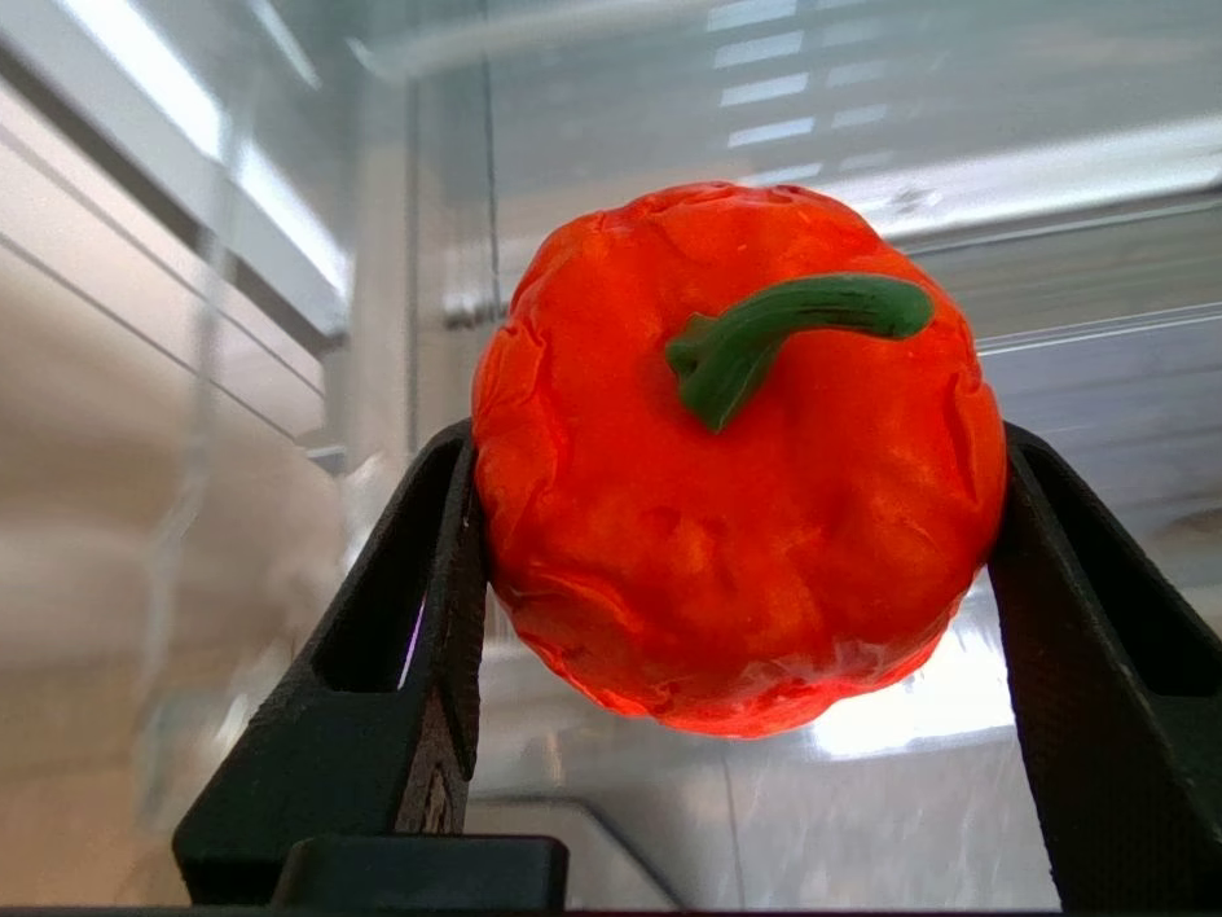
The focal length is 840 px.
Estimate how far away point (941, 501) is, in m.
0.093
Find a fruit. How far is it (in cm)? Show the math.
Position in the image: (730, 518)
Endpoints: (483, 503), (996, 413)
Apparent span = √((996 - 483)² + (503 - 413)²) = 521 px
Actual span ≈ 6.2 cm
Depth = focal length · actual span / apparent span = 840 · 6.2 / 521 = 10.0 cm
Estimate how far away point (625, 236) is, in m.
0.105
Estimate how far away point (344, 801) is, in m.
0.065
